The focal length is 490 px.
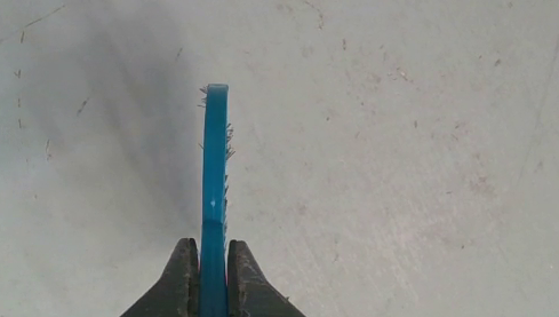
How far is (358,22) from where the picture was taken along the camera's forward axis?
11.38 inches

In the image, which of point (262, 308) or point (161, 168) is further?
point (161, 168)

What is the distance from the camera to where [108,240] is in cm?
26.9

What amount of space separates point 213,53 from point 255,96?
34 millimetres

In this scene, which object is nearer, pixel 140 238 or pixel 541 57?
pixel 140 238

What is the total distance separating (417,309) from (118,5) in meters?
0.251

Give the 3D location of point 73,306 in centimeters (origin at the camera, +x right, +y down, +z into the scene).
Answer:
(-11.9, 8.5, 26.8)

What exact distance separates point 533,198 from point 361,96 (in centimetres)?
12.7

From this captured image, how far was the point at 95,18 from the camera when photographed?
0.853ft

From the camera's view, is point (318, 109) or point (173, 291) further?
point (318, 109)

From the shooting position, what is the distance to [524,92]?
31.3cm

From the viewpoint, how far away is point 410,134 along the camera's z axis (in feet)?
0.986

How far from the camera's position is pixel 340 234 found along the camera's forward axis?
0.296 meters

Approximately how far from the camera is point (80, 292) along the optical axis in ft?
0.879

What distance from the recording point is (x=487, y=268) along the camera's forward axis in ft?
1.041

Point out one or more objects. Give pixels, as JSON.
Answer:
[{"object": "thin blue hand brush", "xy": [215, 167]}]

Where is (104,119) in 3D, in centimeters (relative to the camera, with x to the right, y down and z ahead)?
(-9.7, -2.1, 26.4)
